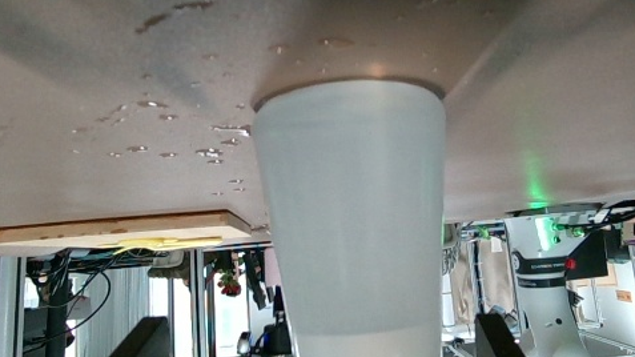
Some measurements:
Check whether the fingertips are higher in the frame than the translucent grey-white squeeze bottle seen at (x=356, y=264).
No.
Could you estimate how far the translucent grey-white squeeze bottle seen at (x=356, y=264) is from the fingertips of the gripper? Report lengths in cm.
2.5 centimetres.
